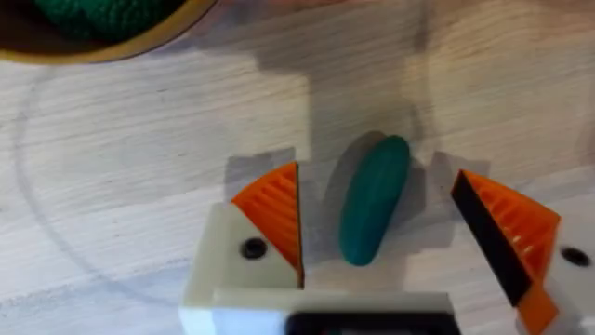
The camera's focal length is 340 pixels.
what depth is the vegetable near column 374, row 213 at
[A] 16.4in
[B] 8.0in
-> [B] 8.0in
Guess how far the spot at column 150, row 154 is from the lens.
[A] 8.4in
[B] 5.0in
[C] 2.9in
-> [A] 8.4in
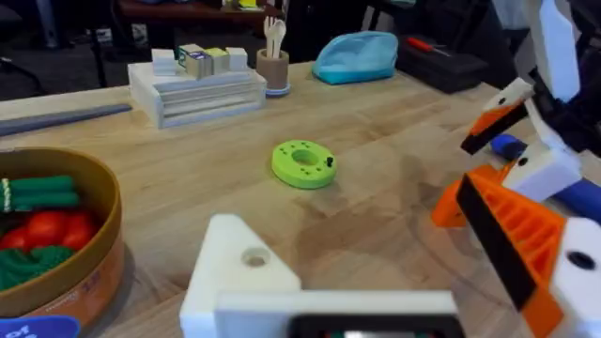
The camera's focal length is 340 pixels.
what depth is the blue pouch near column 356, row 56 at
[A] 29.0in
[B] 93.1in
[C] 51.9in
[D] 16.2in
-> [A] 29.0in
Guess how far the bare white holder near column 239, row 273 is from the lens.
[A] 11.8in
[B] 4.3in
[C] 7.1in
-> [B] 4.3in
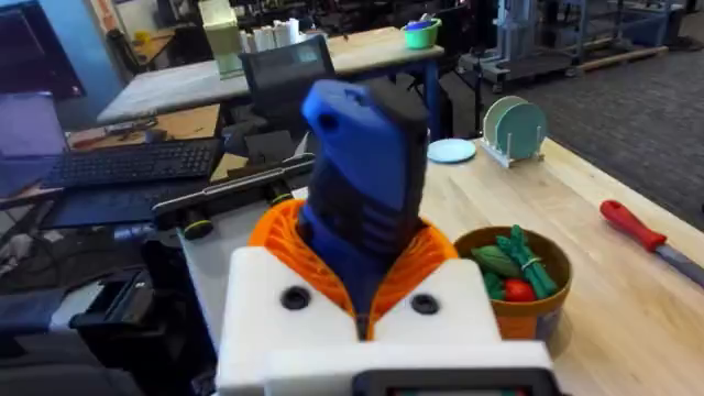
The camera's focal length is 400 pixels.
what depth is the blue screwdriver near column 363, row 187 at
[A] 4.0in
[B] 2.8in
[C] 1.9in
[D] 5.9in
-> [D] 5.9in
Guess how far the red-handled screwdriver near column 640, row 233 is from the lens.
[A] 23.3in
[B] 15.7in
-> [A] 23.3in
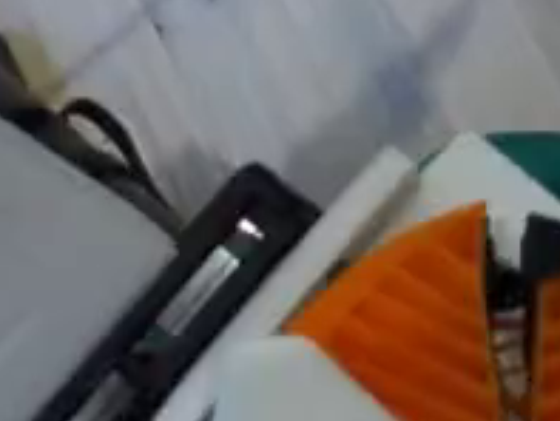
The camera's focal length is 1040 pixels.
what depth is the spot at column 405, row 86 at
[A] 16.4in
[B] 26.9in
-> [A] 16.4in
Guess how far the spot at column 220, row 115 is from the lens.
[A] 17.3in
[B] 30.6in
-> [A] 17.3in
